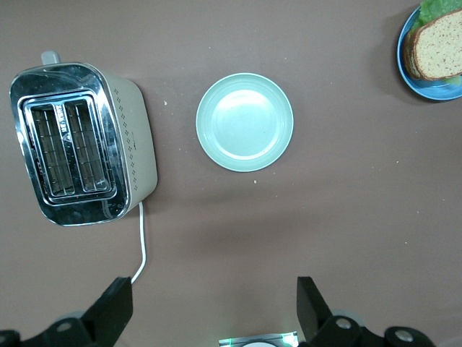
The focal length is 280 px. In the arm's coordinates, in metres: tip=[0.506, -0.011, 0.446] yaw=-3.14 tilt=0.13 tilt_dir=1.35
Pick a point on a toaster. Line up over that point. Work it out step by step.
Toaster: at (84, 131)
Spot straight below the gripper: (234, 161)
Gap right in the image: about -0.236 m
Gap up in the image: about 0.073 m
Image right, in the arm's axes = (cos(yaw), sin(yaw)) = (cos(-3.14), sin(-3.14)) = (-1.000, -0.002)
Image up, in the arm's axes = (-sin(yaw), cos(yaw)) = (0.002, -1.000)
Move = gap right * image right + gap up * image up = -0.236 * (-1.000, -0.002) + 0.073 * (0.002, -1.000) = (0.236, -0.073) m
Goal = tip + move = (0.506, -0.011) + (0.236, -0.073) = (0.742, -0.084) m
Distance to move = sqrt(0.236^2 + (-0.073)^2) = 0.247 m
Lined up before moving (within 0.02 m)? 0.247 >= 0.02, so no
